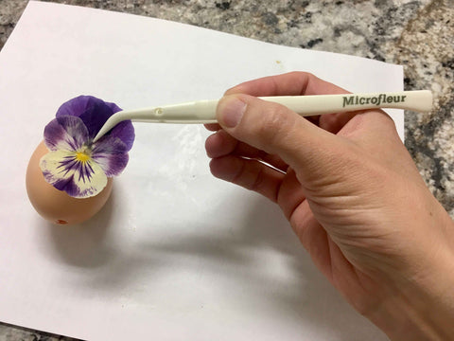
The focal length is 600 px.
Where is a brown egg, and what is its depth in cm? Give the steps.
Pixel: (58, 198)
Edge pixels: (26, 176), (93, 215)
Size in pixels = √((93 − 26)² + (215 − 176)²) = 78 px
Physical size ≈ 4.0 cm
Distance from the camera = focal length × physical size ÷ size in pixels = 600 × 4.0 ÷ 78 = 30.8 cm
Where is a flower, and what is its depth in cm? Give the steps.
Pixel: (80, 150)
Edge pixels: (67, 192), (102, 100)
Size in pixels = √((102 − 67)² + (192 − 100)²) = 98 px
Physical size ≈ 4.9 cm
Distance from the camera = focal length × physical size ÷ size in pixels = 600 × 4.9 ÷ 98 = 30.0 cm
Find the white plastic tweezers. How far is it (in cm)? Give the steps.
Pixel: (289, 101)
Edge pixels: (102, 127), (431, 96)
Size in pixels = √((431 − 102)² + (127 − 96)²) = 330 px
Physical size ≈ 16.1 cm
Distance from the camera = focal length × physical size ÷ size in pixels = 600 × 16.1 ÷ 330 = 29.3 cm
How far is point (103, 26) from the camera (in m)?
0.39
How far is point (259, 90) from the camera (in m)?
0.33
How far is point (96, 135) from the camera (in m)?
0.30
